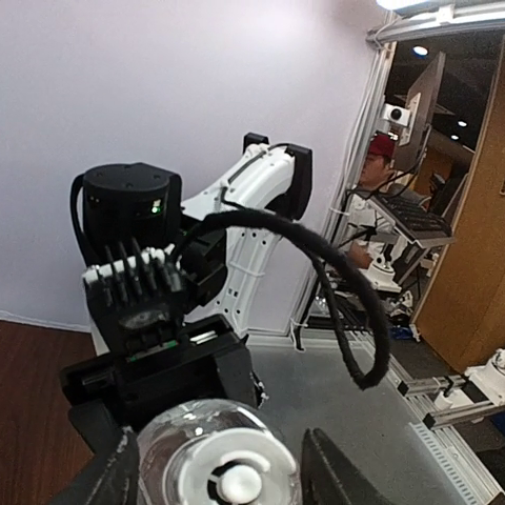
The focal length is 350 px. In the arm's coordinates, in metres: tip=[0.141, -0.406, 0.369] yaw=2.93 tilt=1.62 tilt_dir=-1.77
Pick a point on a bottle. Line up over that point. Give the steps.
Bottle: at (208, 451)
Spot straight below the gripper: below the picture
Error right in the picture ≈ -0.005 m
Error up in the picture ≈ -0.010 m (as if seen from straight overhead; perspective puts the point's pixel above the landing spot)
Picture right, in the arm's axes = (cos(yaw), sin(yaw)) = (cos(2.93), sin(2.93)) = (-0.978, 0.210)
Picture up, in the arm's axes = (-sin(yaw), cos(yaw)) = (-0.210, -0.978)
Move = error right * picture right + error up * picture up = -0.005 * (-0.978, 0.210) + (-0.010) * (-0.210, -0.978) = (0.007, 0.009) m
New position = tip + move = (0.141, -0.406) + (0.007, 0.009) = (0.148, -0.397) m
Distance to move = sqrt(0.007^2 + 0.009^2) = 0.011 m
Lined up to begin with (within 0.02 m)? 0.011 < 0.02, so yes
